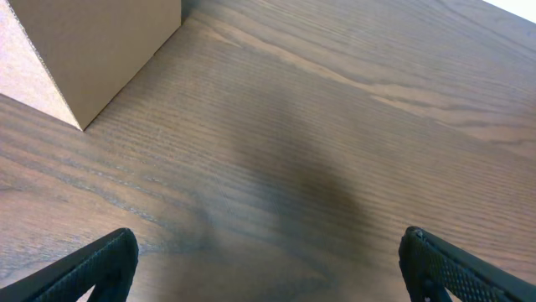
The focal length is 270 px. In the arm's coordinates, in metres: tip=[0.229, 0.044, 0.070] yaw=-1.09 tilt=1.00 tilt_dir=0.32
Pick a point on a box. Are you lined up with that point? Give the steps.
Box: at (79, 44)
Spot straight below the gripper: (231, 277)
Error right in the image ≈ -0.103 m
Error up in the image ≈ 0.108 m
Image right, in the arm's axes = (cos(yaw), sin(yaw)) = (cos(-1.09), sin(-1.09)) = (0.462, -0.887)
Image up, in the arm's axes = (-sin(yaw), cos(yaw)) = (0.887, 0.462)
Move = error right × image right + error up × image up = -0.103 × (0.462, -0.887) + 0.108 × (0.887, 0.462) = (0.048, 0.141) m
New position = tip + move = (0.229, 0.044) + (0.048, 0.141) = (0.277, 0.185) m
Distance to move = √(0.048² + 0.141²) = 0.149 m
Lined up (within 0.02 m)? 0.149 ≥ 0.02, so no
